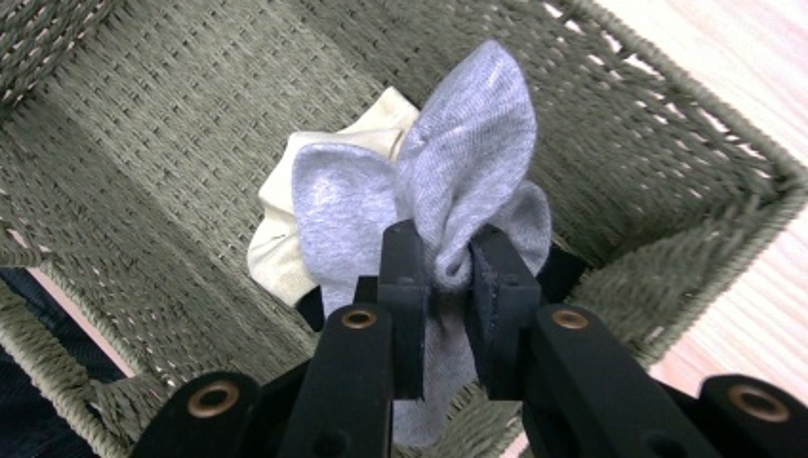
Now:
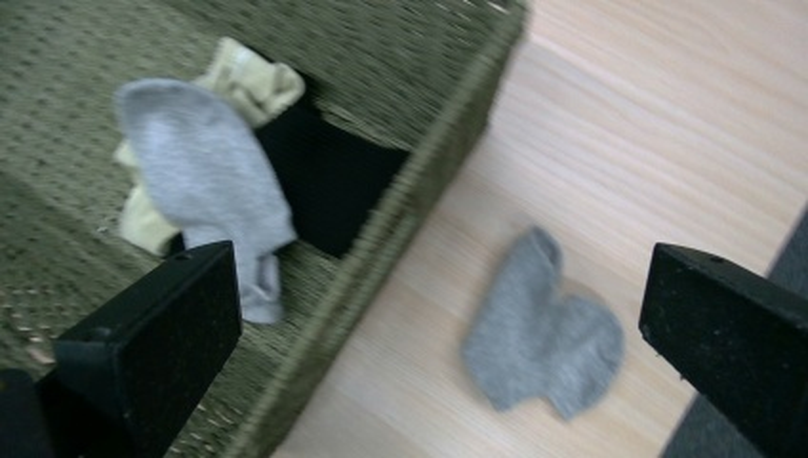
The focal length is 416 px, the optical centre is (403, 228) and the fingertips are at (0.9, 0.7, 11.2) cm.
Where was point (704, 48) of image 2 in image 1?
out of view
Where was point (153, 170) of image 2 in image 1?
[312, 227]
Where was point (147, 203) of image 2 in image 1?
[290, 251]
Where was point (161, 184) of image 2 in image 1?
[317, 243]
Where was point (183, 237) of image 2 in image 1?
[321, 294]
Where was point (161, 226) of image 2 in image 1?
[300, 279]
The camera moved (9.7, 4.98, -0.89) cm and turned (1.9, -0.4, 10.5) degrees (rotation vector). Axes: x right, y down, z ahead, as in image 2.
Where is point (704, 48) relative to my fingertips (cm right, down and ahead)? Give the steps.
Match in image 1: out of view, so can't triangulate
Depth by eye ≈ 26.5 cm
Right of the camera ≈ 19.4 cm
Down from the camera ≈ -11.6 cm
Offset = (right, down, depth) − fingertips = (19.4, -11.6, 26.5) − (0.9, 0.7, 11.2) = (18.5, -12.3, 15.3) cm
Would closing now pinch that exact spot? no
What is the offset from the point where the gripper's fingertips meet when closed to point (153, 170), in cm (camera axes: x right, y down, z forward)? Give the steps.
Match in image 1: (312, 227)
Lens distortion: small
Without the rotation = (312, 227) rotated by (-1.9, 0.4, -10.5) degrees = (318, 257)
Parallax in x = 318 − 153 = 165 px
Pixels from centre = 318 − 403 = -85 px
Depth = (focal length × move right − pixels from centre × move ahead) ÷ parallax = (416 × 9.7 − (-85) × (-0.89)) ÷ 165 = (4035.2 − 75.65) ÷ 165 = 3959.55 ÷ 165 = 24.0 cm
Right of the camera ≈ -14.6 cm
Down from the camera ≈ -3.4 cm
Offset = (right, down, depth) − fingertips = (-14.6, -3.4, 24.0) − (0.9, 0.7, 11.2) = (-15.5, -4.1, 12.8) cm
Would closing now pinch that exact spot? no
